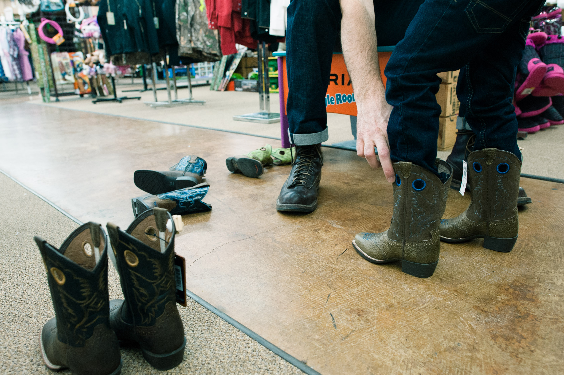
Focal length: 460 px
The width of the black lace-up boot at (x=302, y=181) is 8.8 cm.
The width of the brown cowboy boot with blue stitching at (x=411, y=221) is 9.2 cm.
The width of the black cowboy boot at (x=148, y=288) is 9.9 cm.
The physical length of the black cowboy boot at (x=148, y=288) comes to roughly 23.3 cm.
